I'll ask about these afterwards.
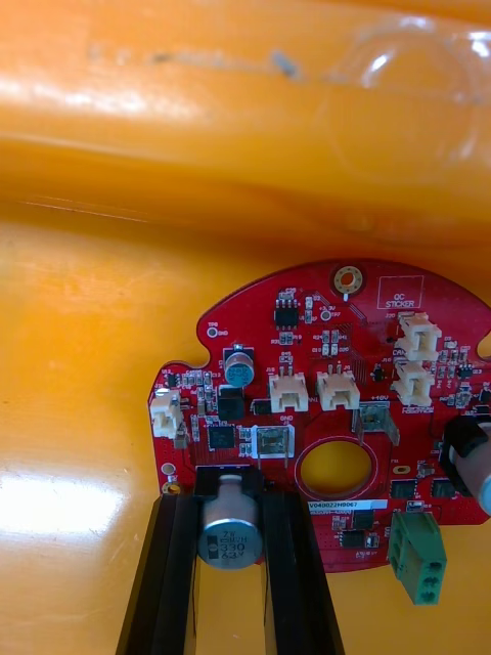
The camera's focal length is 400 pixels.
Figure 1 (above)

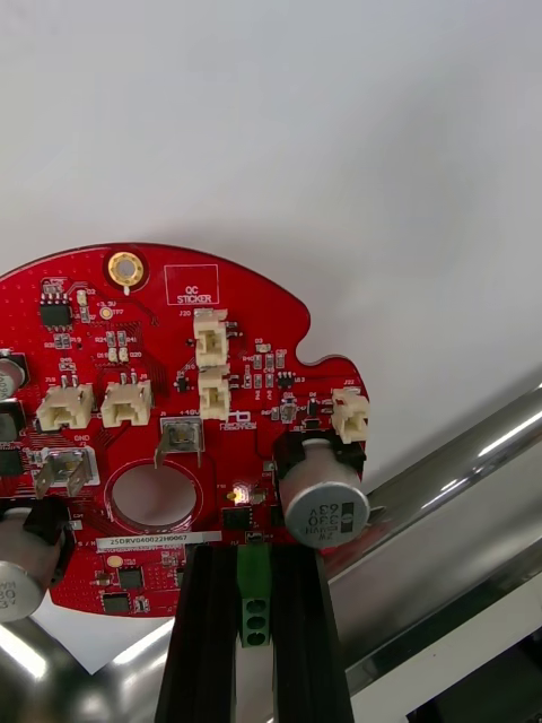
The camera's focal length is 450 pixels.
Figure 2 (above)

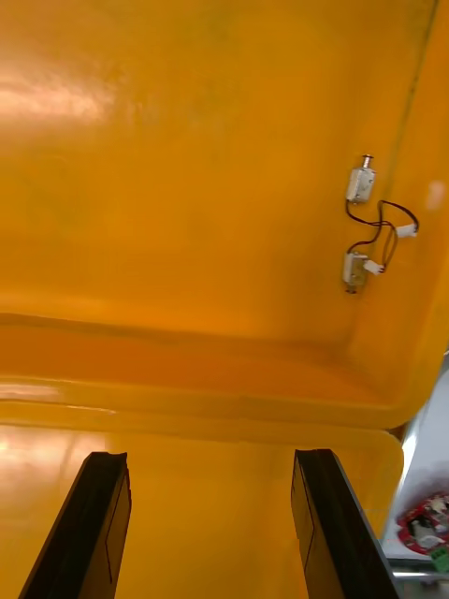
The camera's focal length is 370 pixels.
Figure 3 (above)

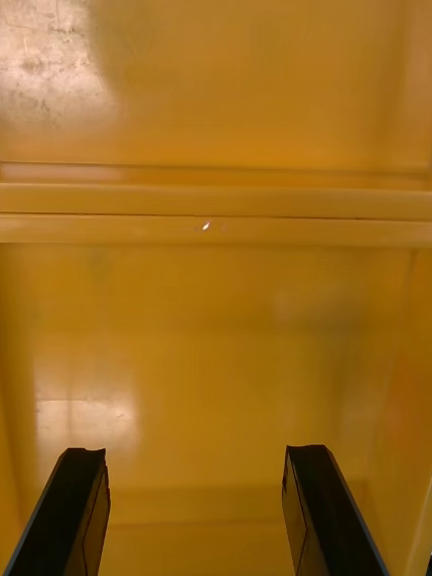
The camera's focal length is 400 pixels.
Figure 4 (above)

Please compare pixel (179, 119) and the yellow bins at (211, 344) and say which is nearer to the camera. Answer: pixel (179, 119)
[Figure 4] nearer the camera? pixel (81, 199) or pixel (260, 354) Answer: pixel (81, 199)
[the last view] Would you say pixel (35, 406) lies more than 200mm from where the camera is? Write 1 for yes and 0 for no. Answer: 1
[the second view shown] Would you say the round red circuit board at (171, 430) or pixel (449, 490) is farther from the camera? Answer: pixel (449, 490)
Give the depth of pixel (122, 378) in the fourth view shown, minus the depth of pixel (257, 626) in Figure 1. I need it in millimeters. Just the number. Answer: 177
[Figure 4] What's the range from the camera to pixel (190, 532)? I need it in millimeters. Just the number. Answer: 354
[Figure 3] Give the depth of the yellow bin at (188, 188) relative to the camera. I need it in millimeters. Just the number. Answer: 226
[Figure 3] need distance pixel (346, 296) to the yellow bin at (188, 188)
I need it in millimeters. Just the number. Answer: 130
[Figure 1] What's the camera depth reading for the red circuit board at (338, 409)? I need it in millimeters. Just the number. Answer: 98
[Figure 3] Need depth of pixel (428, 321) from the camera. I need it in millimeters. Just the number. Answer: 192
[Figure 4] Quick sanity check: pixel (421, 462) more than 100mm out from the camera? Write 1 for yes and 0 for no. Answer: 1
